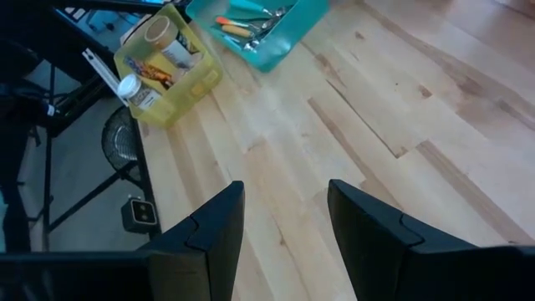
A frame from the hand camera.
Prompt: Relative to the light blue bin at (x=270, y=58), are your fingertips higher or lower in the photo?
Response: lower

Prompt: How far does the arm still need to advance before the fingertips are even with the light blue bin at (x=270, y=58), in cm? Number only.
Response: 40

